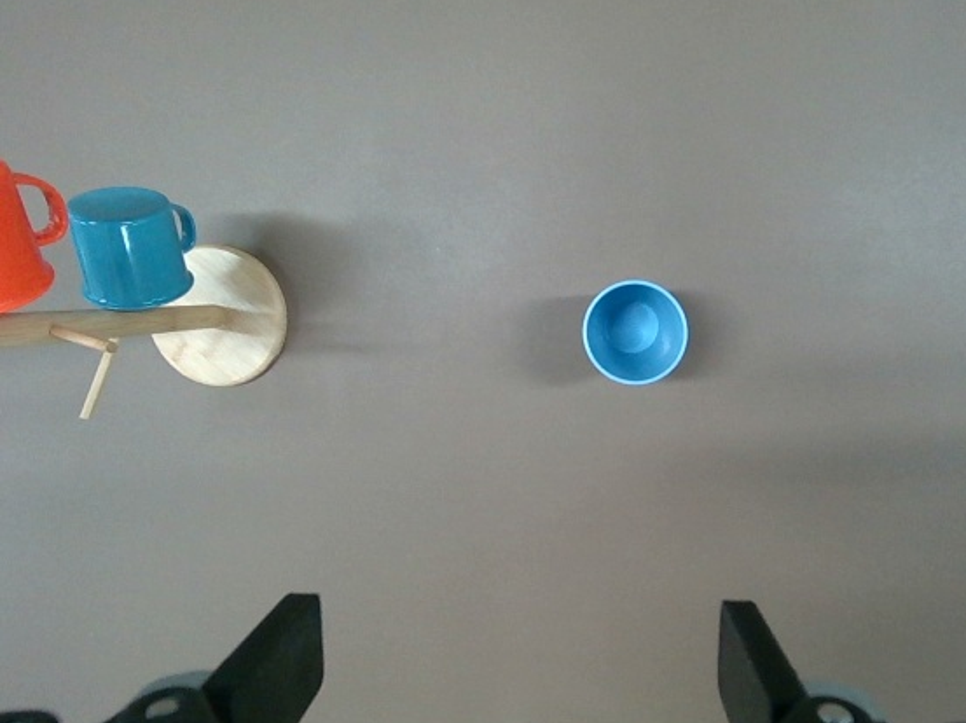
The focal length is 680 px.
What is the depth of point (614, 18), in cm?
57.9
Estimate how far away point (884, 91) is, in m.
0.573
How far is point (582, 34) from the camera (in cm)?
58.3
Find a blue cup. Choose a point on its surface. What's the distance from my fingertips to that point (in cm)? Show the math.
Where the fingertips would meet: at (521, 638), depth ≈ 16.4 cm
Blue cup: at (130, 243), depth ≈ 47.6 cm
Forward = object depth − fingertip depth = 47.6 − 16.4 = 31.2 cm
Right of the fingertips ≈ -29.8 cm
Down from the fingertips ≈ -16.1 cm
Straight-line distance = √(forward² + right² + down²) = √(31.2² + (-29.8)² + (-16.1)²) = 46.1 cm
